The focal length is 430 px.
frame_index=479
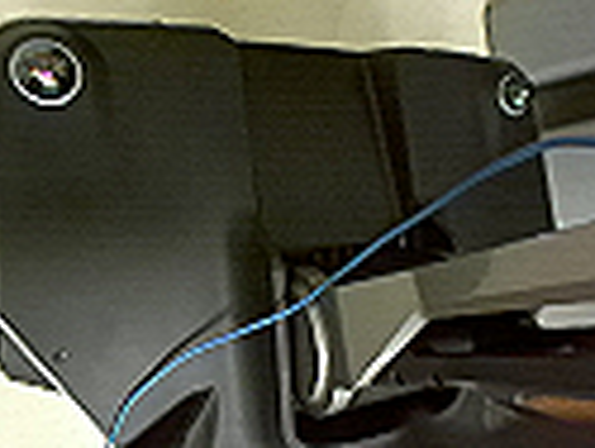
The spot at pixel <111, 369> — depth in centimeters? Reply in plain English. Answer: Somewhere near 35.3 cm.
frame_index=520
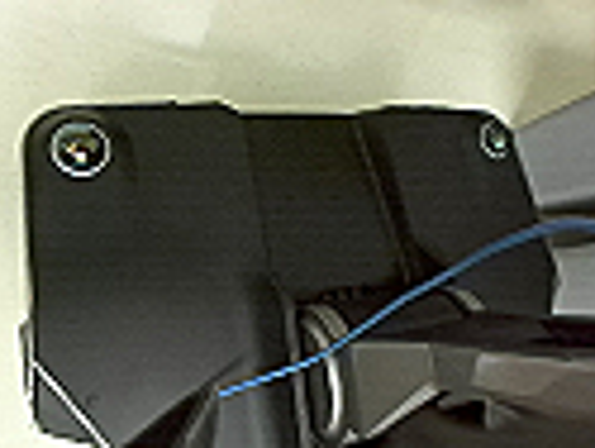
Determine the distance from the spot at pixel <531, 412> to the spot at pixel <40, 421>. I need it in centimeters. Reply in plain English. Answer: Estimated: 39.5 cm.
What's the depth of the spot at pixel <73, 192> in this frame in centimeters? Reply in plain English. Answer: Its depth is about 40.9 cm.
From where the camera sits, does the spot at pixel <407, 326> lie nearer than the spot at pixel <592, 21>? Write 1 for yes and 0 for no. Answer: 1
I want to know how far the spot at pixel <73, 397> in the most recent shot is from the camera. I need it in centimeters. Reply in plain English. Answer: It's about 37.1 cm away.
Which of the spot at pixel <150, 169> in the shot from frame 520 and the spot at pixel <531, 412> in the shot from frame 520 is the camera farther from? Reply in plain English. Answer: Looks like the spot at pixel <150, 169> in the shot from frame 520.
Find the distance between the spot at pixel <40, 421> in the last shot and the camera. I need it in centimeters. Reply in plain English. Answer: Somewhere near 38.3 cm.
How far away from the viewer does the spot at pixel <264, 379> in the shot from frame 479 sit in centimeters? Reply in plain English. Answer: Around 37.5 cm.
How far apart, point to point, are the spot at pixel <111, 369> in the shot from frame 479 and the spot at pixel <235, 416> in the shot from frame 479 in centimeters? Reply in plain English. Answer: Close to 11.3 cm.
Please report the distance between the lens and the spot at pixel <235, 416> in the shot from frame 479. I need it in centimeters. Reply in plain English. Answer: Looks like 37.4 cm.
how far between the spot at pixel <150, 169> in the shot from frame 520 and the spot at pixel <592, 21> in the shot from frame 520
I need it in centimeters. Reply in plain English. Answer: Roughly 136.2 cm.
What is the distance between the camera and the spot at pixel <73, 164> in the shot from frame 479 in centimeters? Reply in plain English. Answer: It's 35.8 cm away.
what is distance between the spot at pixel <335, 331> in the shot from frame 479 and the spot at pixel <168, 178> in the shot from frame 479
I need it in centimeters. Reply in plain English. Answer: roughly 19.8 cm
